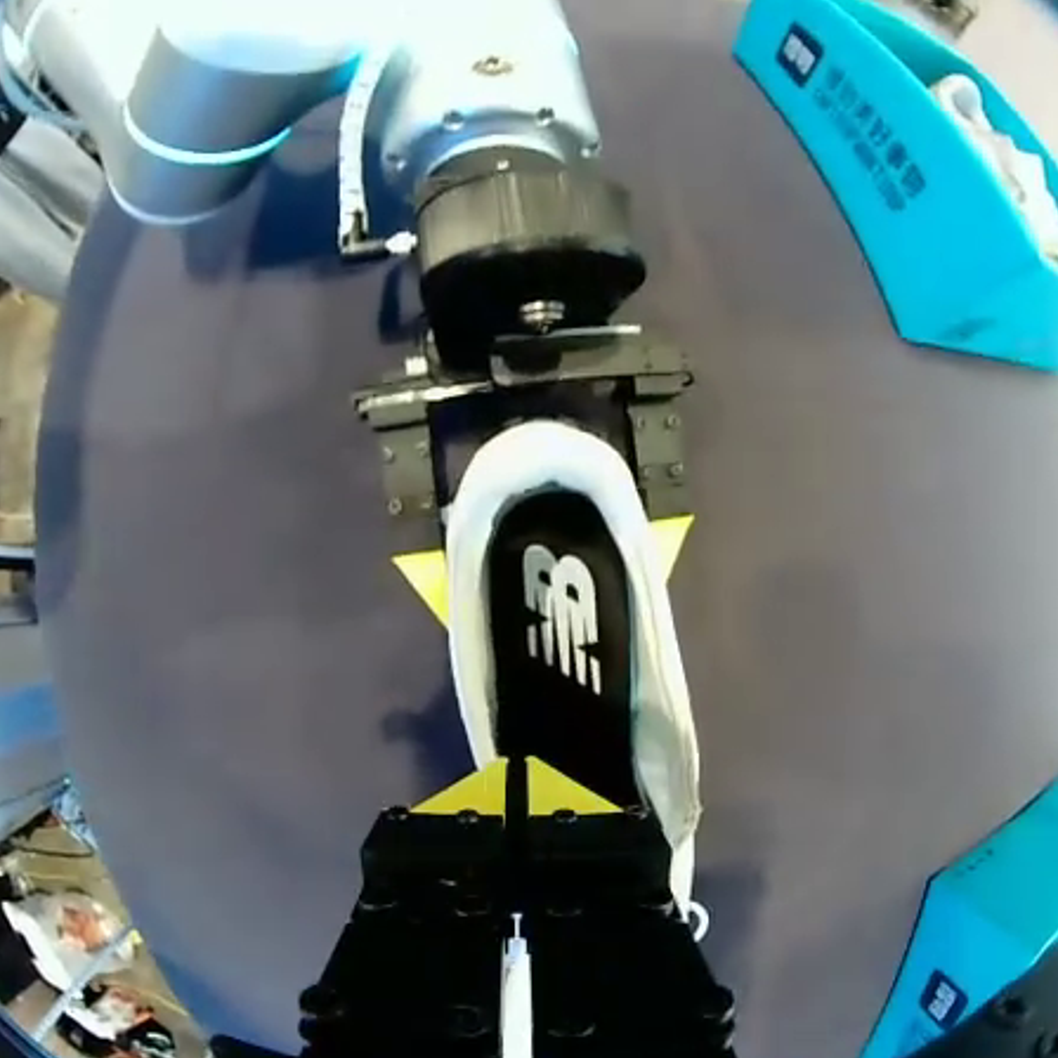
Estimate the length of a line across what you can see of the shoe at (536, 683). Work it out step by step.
True size ≈ 7.2 cm
Edge pixels: (459, 700), (679, 653)
Size in the image = sqrt((679 - 459)^2 + (700 - 653)^2) = 225 px
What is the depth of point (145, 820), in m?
0.236
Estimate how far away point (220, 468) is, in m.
0.238
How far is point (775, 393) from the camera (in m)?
0.239
